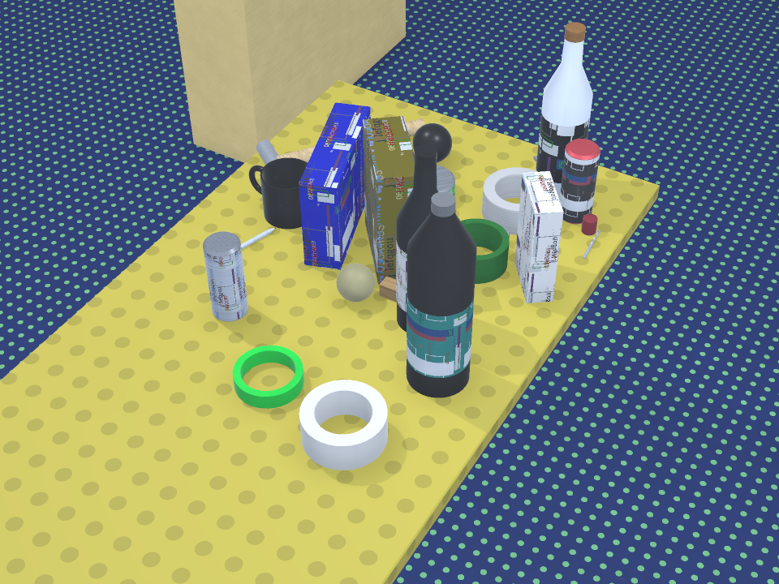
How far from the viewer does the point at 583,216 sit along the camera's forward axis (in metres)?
1.898

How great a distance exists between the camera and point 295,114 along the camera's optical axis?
3130 millimetres

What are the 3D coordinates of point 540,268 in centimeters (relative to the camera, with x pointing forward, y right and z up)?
(174.5, 21.7, 3.5)

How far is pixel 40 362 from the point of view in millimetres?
1706

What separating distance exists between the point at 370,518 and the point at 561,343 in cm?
118.4

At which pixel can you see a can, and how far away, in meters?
(578, 179), 1.860 meters

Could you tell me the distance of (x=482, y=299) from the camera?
179.7 centimetres

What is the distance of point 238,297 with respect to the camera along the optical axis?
5.695 ft

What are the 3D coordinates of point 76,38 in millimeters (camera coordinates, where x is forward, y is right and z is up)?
(3538, -915, 741)

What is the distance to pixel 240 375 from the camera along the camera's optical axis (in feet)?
5.447

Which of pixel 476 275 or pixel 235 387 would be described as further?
pixel 476 275

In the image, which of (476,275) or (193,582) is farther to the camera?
(476,275)

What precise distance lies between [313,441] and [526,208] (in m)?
0.467

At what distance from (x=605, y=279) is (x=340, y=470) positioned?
4.411 feet

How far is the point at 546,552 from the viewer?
221.5 centimetres

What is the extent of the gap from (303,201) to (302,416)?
357 mm

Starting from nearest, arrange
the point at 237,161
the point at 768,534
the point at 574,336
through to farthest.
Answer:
the point at 768,534 → the point at 574,336 → the point at 237,161

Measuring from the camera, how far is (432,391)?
1.646 m
